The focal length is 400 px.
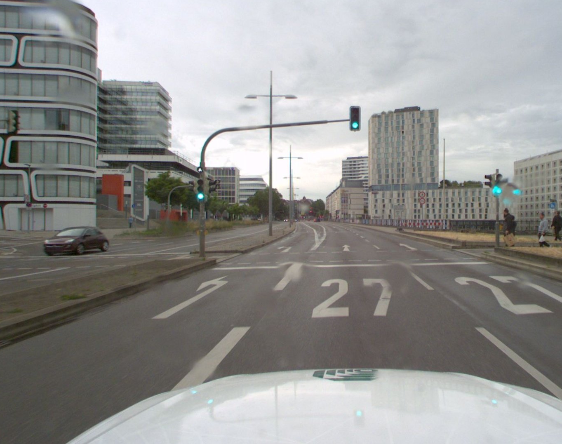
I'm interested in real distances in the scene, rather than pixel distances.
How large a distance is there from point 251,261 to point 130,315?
340 inches

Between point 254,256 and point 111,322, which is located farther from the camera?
point 254,256

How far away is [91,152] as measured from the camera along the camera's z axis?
49258 mm

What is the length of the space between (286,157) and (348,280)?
63.7 metres

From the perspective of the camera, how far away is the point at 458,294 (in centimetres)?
732

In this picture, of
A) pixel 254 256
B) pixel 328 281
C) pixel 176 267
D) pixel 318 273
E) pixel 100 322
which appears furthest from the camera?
pixel 254 256

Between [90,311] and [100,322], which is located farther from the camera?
[90,311]

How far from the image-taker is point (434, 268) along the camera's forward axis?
11.4 metres

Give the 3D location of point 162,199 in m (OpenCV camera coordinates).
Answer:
(-12.21, -2.41, 45.27)

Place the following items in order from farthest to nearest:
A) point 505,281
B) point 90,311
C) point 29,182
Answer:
point 29,182 > point 505,281 > point 90,311

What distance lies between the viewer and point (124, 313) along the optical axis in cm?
746

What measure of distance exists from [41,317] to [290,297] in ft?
12.9

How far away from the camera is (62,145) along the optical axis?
46796mm

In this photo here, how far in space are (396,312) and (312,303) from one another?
1.63m

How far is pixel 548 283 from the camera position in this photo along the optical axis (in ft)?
26.4

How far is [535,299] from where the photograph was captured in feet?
21.5

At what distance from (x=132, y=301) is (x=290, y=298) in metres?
3.19

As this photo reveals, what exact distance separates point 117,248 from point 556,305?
2656cm

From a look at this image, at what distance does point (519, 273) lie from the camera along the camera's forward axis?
9628mm

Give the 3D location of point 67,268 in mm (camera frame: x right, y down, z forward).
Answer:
(-7641, 1671, 16170)

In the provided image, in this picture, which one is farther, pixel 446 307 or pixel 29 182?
pixel 29 182

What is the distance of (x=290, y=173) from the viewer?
71943 millimetres

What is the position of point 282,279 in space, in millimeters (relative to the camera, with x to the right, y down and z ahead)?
(133, 1456, 10330)
